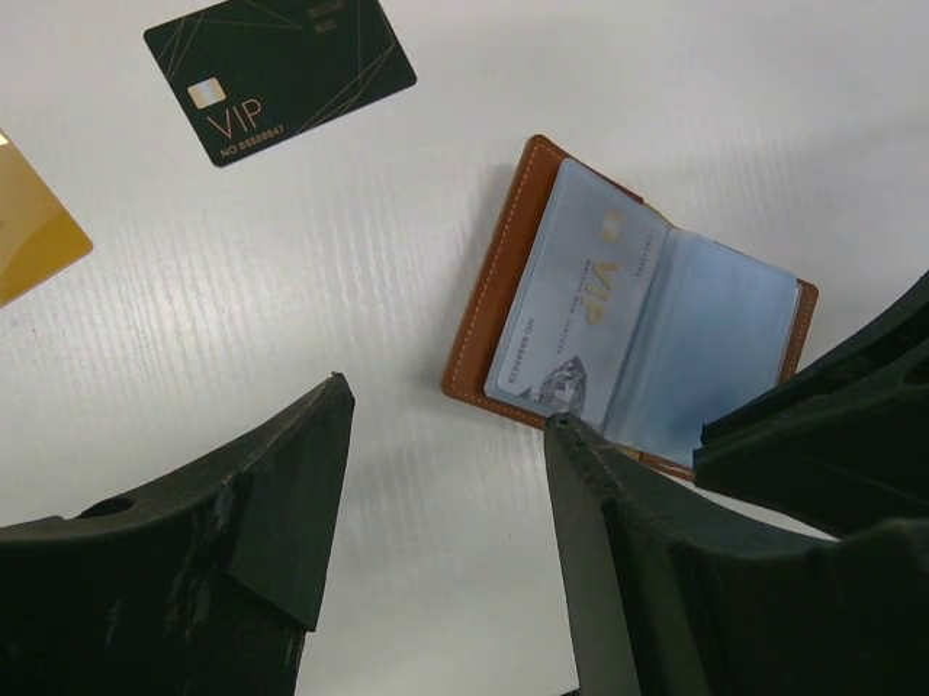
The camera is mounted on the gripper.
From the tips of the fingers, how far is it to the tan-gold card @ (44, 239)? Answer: The tan-gold card @ (44, 239) is 15.8 centimetres away.
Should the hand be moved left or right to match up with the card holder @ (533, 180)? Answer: It's right for the card holder @ (533, 180).
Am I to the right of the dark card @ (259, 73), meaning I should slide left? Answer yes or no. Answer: Yes.
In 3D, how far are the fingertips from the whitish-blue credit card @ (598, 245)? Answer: roughly 11.2 centimetres
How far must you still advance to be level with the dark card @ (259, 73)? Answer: 13.4 centimetres ahead.
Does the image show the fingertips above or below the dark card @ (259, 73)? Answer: In the image, the fingertips are below the dark card @ (259, 73).
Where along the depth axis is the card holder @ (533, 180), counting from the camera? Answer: The depth is 21.2 centimetres.
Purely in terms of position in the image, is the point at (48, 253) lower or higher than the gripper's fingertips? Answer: The point at (48, 253) is higher in the image.
